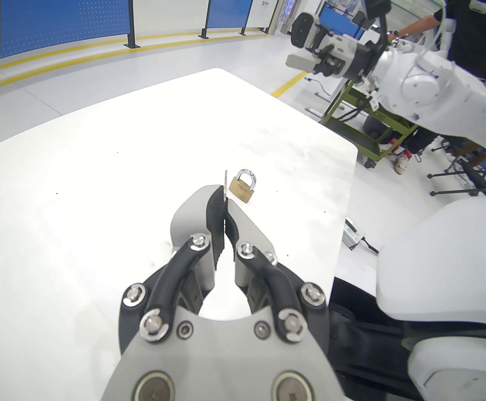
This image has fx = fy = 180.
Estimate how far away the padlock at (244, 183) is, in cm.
32.1
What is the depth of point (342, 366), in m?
0.49
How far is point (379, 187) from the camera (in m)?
1.85
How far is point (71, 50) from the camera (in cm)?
159.5
